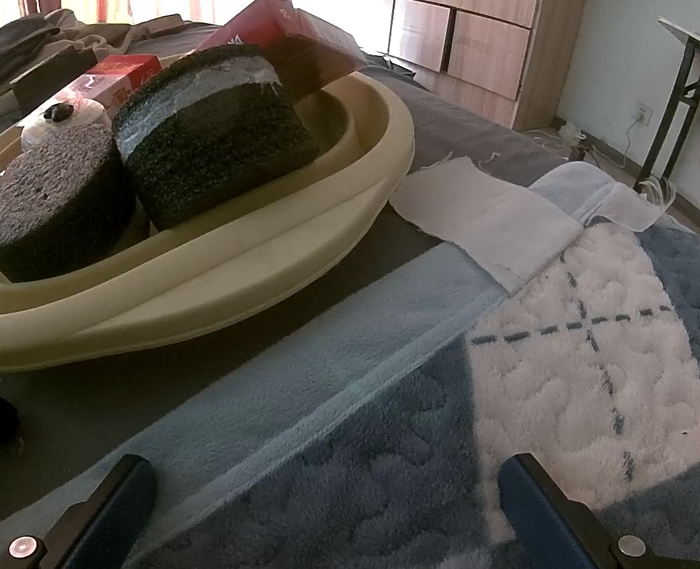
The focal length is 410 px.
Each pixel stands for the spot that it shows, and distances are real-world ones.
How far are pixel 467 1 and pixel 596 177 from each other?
1852mm

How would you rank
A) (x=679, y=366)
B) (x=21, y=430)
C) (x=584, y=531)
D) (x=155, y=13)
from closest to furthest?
(x=584, y=531) → (x=21, y=430) → (x=679, y=366) → (x=155, y=13)

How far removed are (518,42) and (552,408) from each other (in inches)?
73.25

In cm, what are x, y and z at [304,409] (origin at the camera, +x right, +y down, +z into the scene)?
(-1.4, 3.7, 12.4)

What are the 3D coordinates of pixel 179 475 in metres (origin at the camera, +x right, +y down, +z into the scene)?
(-0.049, 0.054, 0.106)

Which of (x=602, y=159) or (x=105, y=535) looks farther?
(x=602, y=159)

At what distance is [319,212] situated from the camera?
14.0cm

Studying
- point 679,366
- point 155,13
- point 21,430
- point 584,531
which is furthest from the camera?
point 155,13

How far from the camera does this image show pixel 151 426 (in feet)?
0.39

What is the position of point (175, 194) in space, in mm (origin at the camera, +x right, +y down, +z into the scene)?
(-56, -31, 129)

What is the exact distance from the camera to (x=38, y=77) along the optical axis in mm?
304

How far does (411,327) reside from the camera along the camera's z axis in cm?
14.7

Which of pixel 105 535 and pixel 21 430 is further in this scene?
pixel 21 430

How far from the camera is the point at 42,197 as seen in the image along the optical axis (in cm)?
11.9

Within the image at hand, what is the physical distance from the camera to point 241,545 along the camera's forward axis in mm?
93

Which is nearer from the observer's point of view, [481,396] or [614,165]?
[481,396]

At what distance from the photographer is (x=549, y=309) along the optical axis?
0.513 feet

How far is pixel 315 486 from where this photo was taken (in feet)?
0.35

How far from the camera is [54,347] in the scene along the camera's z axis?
97 millimetres

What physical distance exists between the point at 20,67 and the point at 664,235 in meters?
0.75

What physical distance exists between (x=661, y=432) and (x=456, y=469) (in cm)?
8.7

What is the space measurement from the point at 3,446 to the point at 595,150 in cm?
225.5

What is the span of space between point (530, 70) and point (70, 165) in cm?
192.5
